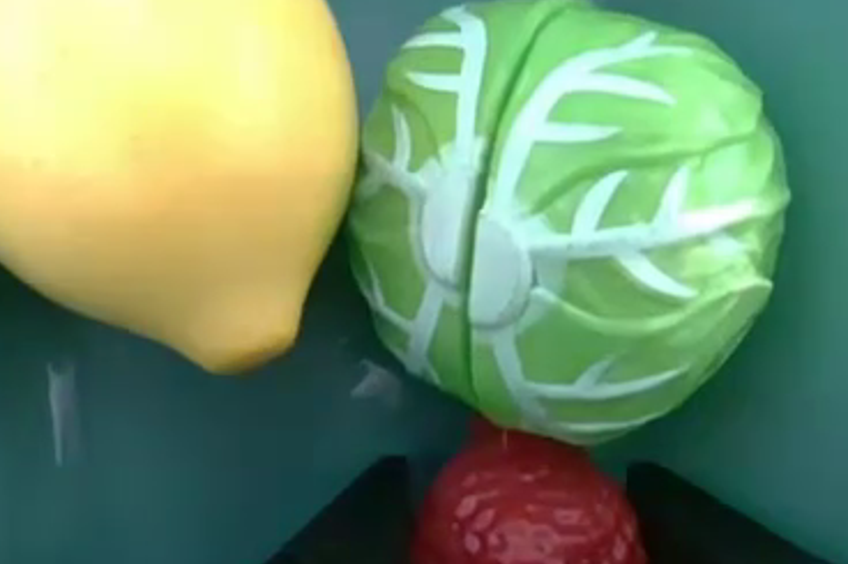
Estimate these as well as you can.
**Question:** Wider than 1 inch? I mean the light-green round fruit at (570, 194).
**Answer:** Yes.

